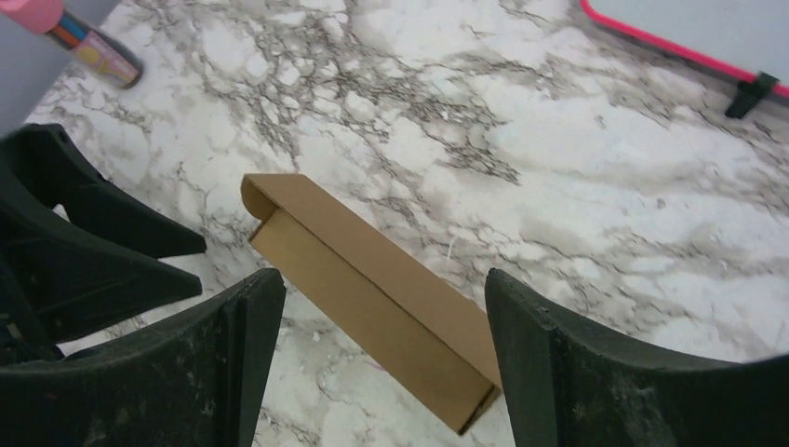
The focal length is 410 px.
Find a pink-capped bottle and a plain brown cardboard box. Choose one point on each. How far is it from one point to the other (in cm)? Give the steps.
Pink-capped bottle: pixel (113, 53), depth ≈ 43.0 cm
Plain brown cardboard box: pixel (412, 321), depth ≈ 22.9 cm
Difference in the image plane ≈ 39.5 cm
Depth difference = 43.0 - 22.9 = 20.1 cm
Straight-line distance = sqrt(difference in the image plane^2 + depth difference^2) = sqrt(39.5^2 + 20.1^2) = 44.3 cm
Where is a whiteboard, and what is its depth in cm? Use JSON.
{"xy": [727, 33], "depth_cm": 28.1}
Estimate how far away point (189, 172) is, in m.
0.414
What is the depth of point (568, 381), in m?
0.078
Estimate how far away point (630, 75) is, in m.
0.329
